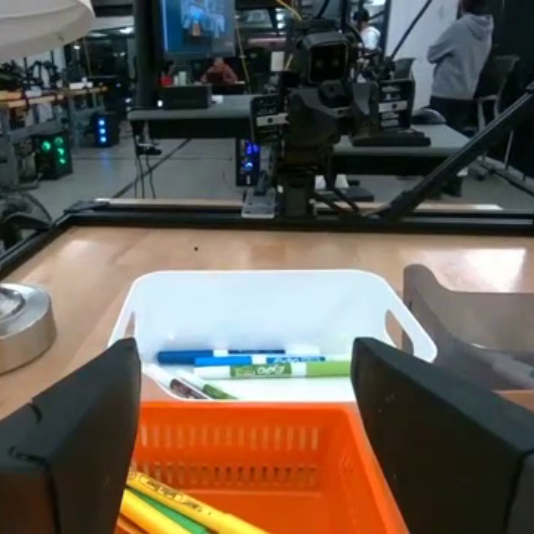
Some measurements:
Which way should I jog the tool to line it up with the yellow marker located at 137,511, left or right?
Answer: Left
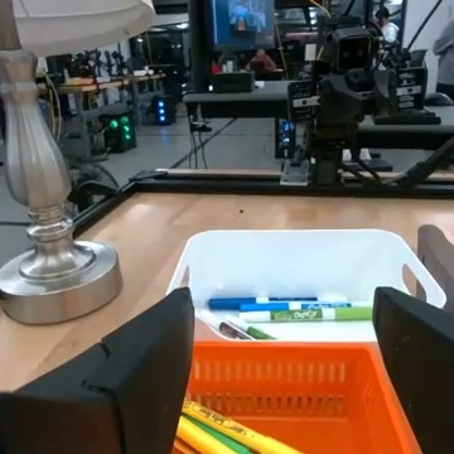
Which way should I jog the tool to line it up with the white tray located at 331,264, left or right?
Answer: Right
